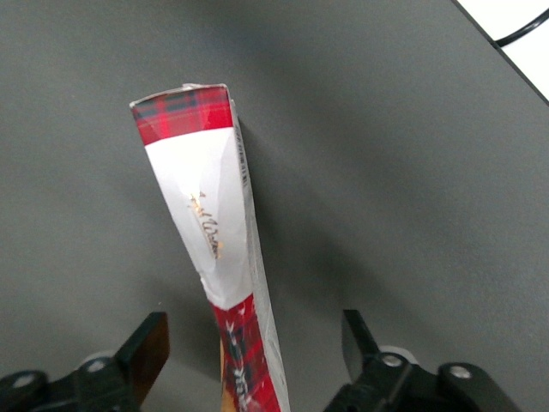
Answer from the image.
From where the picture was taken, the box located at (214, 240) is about fourteen centimetres away.
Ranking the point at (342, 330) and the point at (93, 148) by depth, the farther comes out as the point at (93, 148).
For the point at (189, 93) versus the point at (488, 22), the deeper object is the point at (488, 22).
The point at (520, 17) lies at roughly twenty-four centimetres from the camera.
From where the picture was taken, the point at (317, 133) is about twenty-four centimetres away.
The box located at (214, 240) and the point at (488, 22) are twenty-five centimetres apart.
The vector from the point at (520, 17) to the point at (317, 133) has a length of sixteen centimetres.
